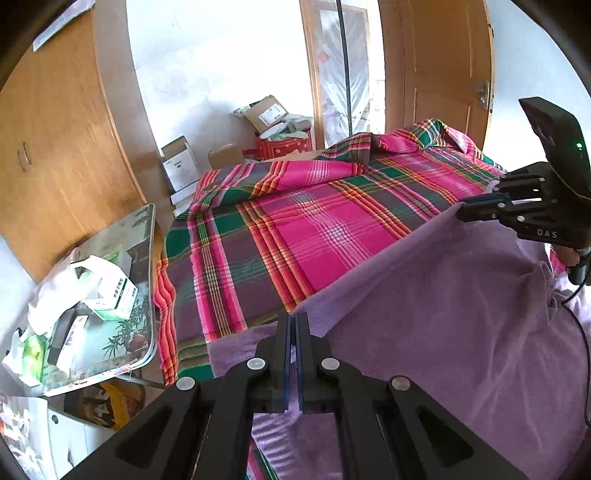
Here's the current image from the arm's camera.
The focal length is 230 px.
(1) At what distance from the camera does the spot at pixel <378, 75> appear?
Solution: Somewhere near 1340 millimeters.
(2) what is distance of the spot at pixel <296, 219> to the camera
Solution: 280 millimeters, roughly.
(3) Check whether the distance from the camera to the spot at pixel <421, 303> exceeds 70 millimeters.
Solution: yes
